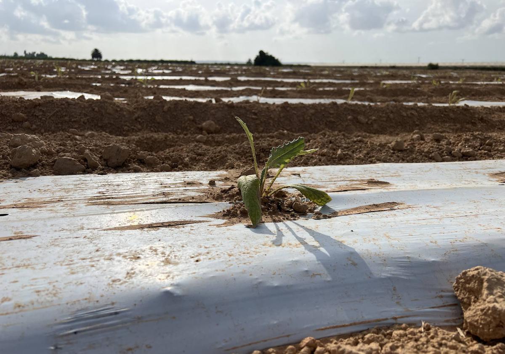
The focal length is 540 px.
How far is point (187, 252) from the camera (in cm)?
64.9
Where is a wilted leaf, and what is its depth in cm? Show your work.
Position in the image: (251, 197)
Opposite edges: (247, 176), (256, 225)
Size in pixels = √((256 - 247)² + (225 - 176)²) = 50 px
Physical size ≈ 6.7 cm
Depth = focal length · physical size / size in pixels = 540 · 6.7 / 50 = 72.4 cm
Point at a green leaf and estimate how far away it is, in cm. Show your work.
Position in the image: (309, 194)
Opposite edges: (272, 190), (330, 199)
Size in pixels = √((330 - 272)² + (199 - 190)²) = 59 px
Physical size ≈ 8.4 cm
Depth = focal length · physical size / size in pixels = 540 · 8.4 / 59 = 76.9 cm
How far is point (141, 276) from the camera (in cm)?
60.1
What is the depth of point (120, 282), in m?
0.59
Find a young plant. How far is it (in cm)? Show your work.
Position in the image: (280, 163)
Opposite edges: (244, 204), (317, 149)
Size in pixels = √((317 - 244)² + (204 - 149)²) = 91 px
Physical size ≈ 13.2 cm
Depth = focal length · physical size / size in pixels = 540 · 13.2 / 91 = 78.3 cm
